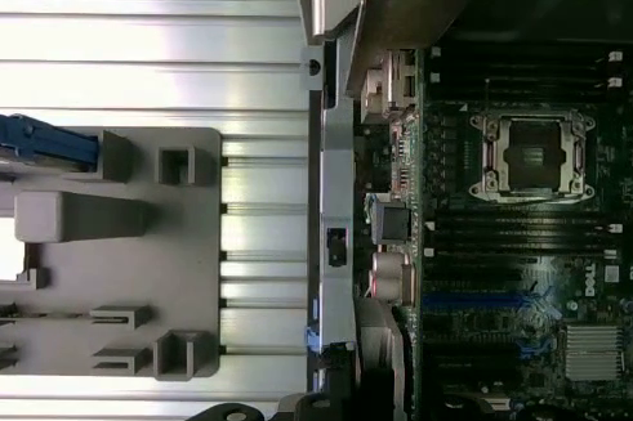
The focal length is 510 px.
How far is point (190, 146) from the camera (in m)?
0.382
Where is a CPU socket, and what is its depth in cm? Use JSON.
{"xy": [533, 149], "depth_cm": 40.7}
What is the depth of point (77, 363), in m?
0.419
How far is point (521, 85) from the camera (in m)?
0.407
